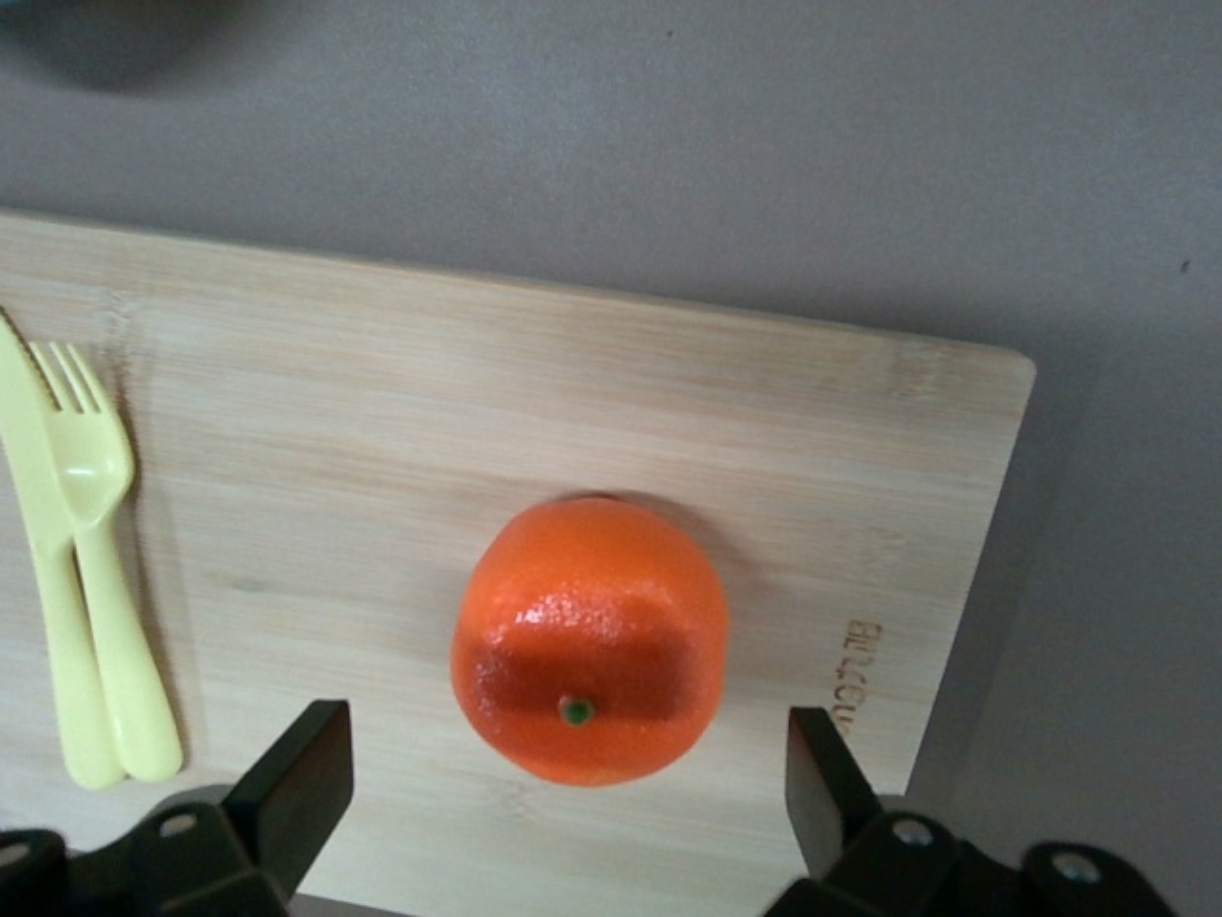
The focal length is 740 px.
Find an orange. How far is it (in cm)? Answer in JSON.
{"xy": [587, 654], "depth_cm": 17.8}
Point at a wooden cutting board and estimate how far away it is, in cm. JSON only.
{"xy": [346, 421], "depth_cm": 22.1}
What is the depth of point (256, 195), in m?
0.214
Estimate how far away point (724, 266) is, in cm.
20.8
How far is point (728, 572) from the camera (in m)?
0.224
